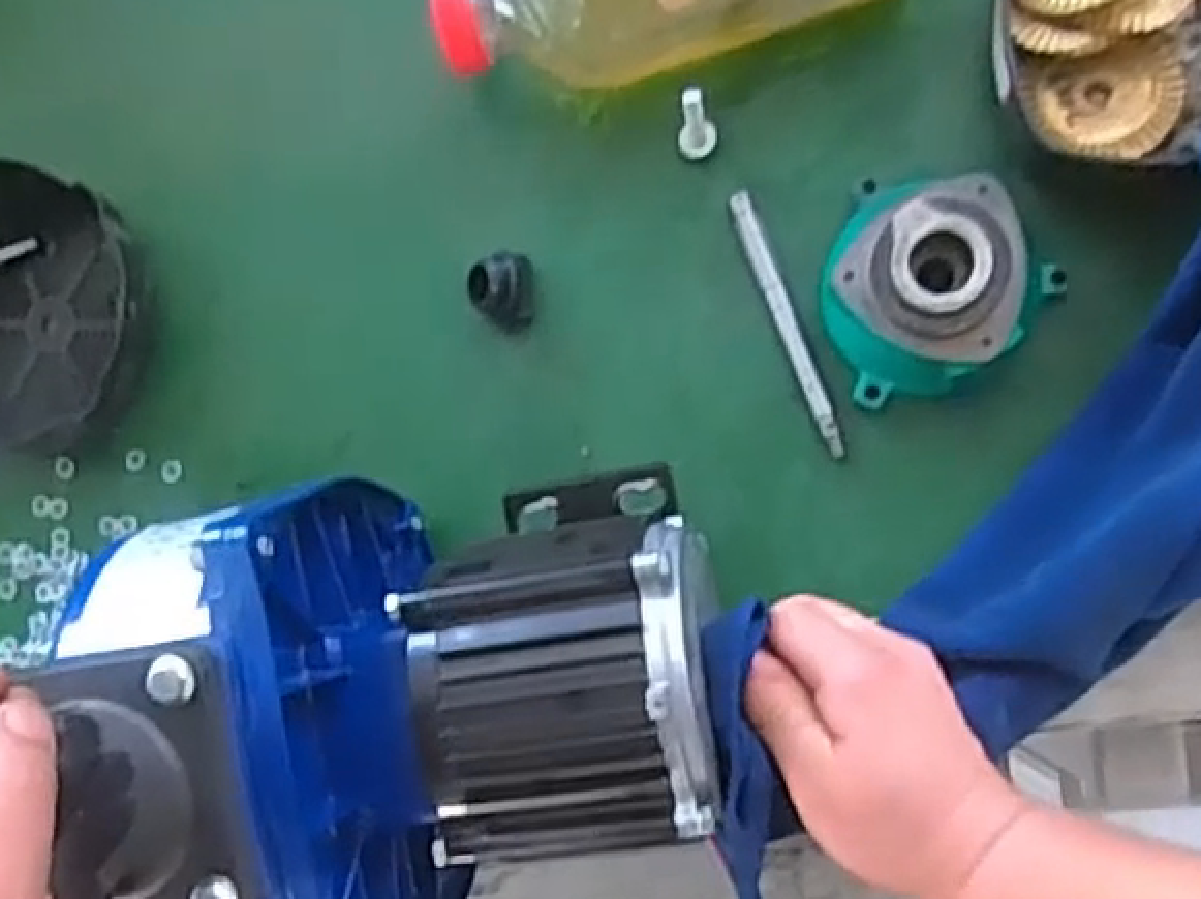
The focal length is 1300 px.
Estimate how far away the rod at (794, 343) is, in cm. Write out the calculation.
Opposite edges: (734, 192), (839, 461)
Actual span ≈ 13.8 cm
Apparent span = √((839 − 734)² + (461 − 192)²) = 289 px
Distance = focal length × actual span / apparent span = 1300 × 13.8 / 289 = 62.1 cm
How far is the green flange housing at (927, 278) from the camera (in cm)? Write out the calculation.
Opposite edges: (818, 287), (1067, 287)
Actual span ≈ 11.3 cm
Apparent span = 1067 − 818 = 249 px
Distance = focal length × actual span / apparent span = 1300 × 11.3 / 249 = 59.0 cm
